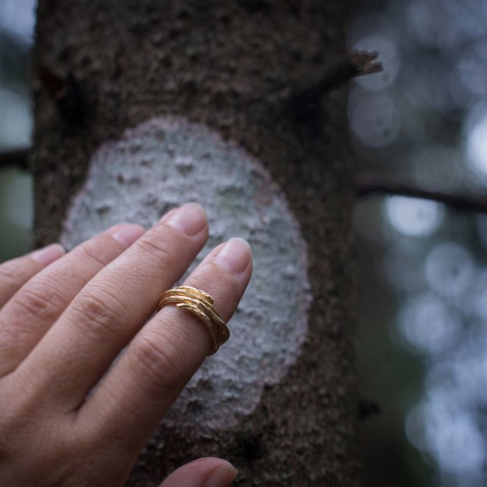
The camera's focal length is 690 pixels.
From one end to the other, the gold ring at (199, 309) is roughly 0.021 m.
